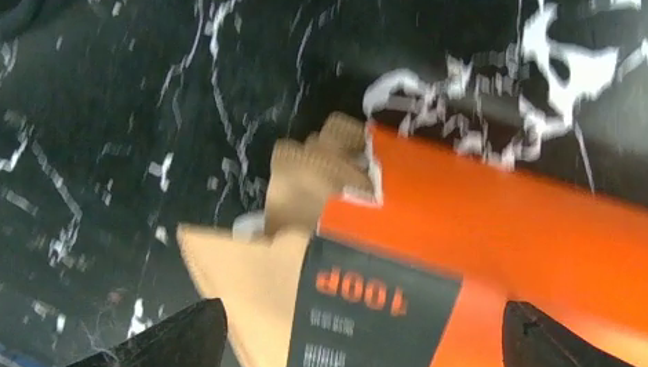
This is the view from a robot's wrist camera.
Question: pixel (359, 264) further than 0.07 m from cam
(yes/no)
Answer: yes

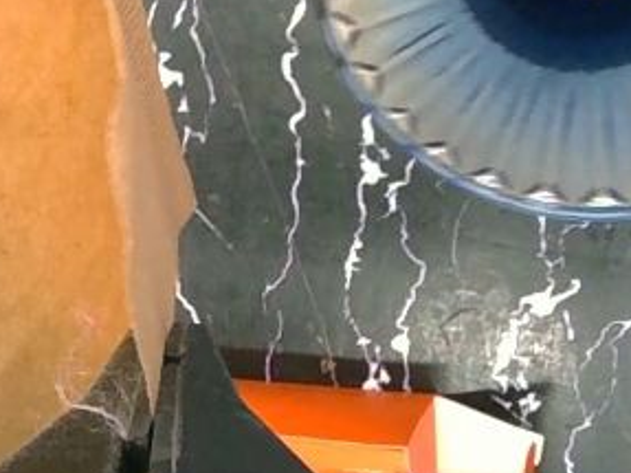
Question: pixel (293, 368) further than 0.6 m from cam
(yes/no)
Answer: no

